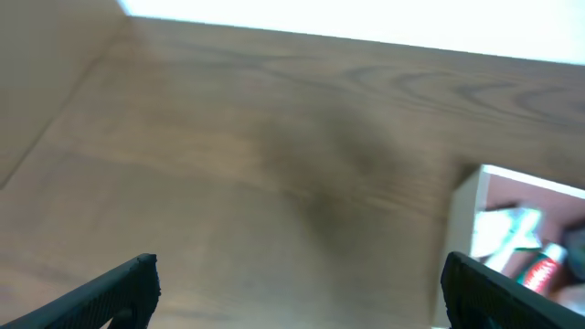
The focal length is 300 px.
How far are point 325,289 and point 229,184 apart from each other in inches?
8.15

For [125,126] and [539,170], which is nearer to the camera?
[539,170]

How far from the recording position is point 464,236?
357mm

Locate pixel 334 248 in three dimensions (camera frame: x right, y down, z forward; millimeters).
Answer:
(54, 113, 407)

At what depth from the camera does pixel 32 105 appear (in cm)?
50.4

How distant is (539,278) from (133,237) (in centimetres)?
54.2

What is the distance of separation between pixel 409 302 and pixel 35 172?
2.004 feet

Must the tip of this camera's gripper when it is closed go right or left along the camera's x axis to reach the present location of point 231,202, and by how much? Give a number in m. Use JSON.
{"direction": "left", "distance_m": 0.093}

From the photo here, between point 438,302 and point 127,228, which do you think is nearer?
point 438,302

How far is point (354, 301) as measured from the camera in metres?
0.38

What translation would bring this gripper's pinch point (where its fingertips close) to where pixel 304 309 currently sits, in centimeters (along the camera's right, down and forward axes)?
(1.4, 14.9, 28.0)

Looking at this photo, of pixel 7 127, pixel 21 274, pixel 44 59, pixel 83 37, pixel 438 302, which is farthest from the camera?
pixel 83 37

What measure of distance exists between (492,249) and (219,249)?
356 millimetres

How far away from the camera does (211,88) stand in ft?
1.81

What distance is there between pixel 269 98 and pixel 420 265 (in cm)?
35.8

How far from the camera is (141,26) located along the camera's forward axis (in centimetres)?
64.4

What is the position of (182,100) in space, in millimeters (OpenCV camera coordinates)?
(-205, -118, 541)

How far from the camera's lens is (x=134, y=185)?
0.47 metres

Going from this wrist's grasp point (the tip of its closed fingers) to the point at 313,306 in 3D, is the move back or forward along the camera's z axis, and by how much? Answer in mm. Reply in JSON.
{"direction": "forward", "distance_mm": 281}

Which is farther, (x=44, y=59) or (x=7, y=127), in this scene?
(x=44, y=59)

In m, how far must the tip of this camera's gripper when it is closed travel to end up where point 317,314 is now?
0.32

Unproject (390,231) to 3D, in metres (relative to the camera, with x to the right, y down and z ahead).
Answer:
(0.134, 0.092, 0.413)

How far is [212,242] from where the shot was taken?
0.42 m

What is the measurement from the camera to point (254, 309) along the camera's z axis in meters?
0.38

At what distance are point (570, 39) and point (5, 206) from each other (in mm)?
964

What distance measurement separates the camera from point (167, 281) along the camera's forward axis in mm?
400

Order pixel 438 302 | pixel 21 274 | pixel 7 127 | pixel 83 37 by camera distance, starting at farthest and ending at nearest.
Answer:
pixel 83 37 → pixel 7 127 → pixel 21 274 → pixel 438 302
